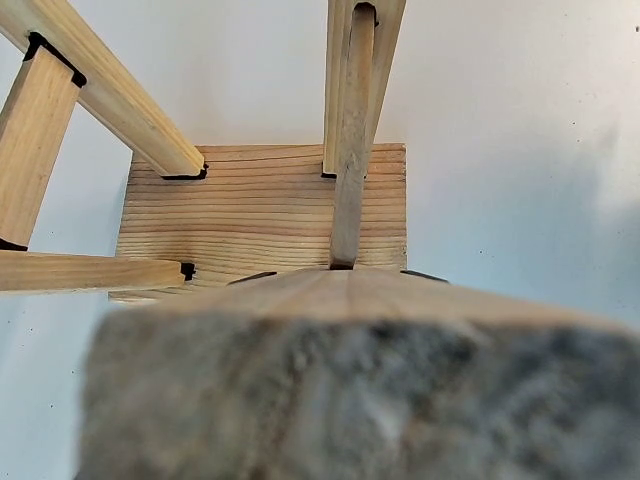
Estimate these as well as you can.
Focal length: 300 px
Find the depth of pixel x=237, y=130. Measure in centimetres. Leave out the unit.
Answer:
28.9
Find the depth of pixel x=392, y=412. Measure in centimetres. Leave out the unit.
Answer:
6.3
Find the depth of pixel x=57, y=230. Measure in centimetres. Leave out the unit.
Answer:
28.0
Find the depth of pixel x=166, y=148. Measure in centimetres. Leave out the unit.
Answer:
20.8
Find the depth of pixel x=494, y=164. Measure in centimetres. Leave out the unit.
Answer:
26.4
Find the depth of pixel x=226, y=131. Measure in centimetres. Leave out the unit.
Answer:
28.9
